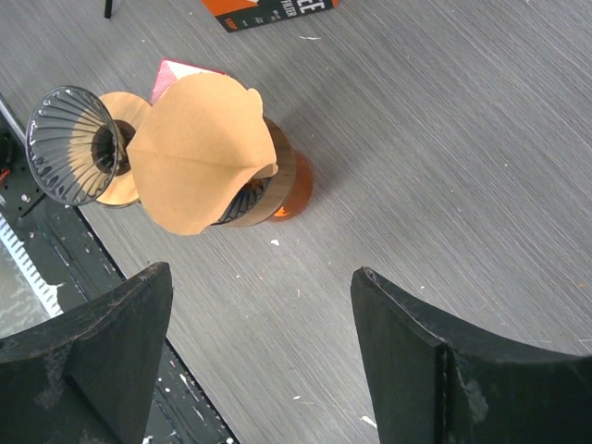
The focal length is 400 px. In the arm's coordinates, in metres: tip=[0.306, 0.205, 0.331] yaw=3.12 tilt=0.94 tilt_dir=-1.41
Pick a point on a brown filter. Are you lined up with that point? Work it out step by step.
Brown filter: at (201, 145)
Going straight down, the gripper lands at: (333, 253)
Offset right in the image ~ -0.065 m
Offset up in the image ~ 0.076 m
Image right, in the arm's axes = (cos(yaw), sin(yaw)) = (cos(3.12), sin(3.12)) = (-1.000, 0.022)
Image up, in the arm's axes = (-sin(yaw), cos(yaw)) = (-0.022, -1.000)
Move = offset right * image right + offset up * image up = -0.065 * (-1.000, 0.022) + 0.076 * (-0.022, -1.000) = (0.063, -0.077) m
Goal = tip + move = (0.306, 0.205) + (0.063, -0.077) = (0.369, 0.128) m
Length of the move = sqrt(0.063**2 + (-0.077)**2) = 0.099 m
Lined up (within 0.02 m)? 0.099 >= 0.02, so no
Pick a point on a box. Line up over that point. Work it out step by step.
Box: at (234, 18)
Going straight down, the gripper lands at: (333, 253)
Offset right in the image ~ -0.105 m
Offset up in the image ~ 0.266 m
Image right, in the arm's axes = (cos(yaw), sin(yaw)) = (cos(3.12), sin(3.12)) = (-1.000, 0.022)
Image up, in the arm's axes = (-sin(yaw), cos(yaw)) = (-0.022, -1.000)
Move = offset right * image right + offset up * image up = -0.105 * (-1.000, 0.022) + 0.266 * (-0.022, -1.000) = (0.099, -0.268) m
Goal = tip + move = (0.306, 0.205) + (0.099, -0.268) = (0.405, -0.063) m
Length of the move = sqrt(0.099**2 + (-0.268)**2) = 0.286 m
Lined up before moving (within 0.02 m)? 0.286 >= 0.02, so no
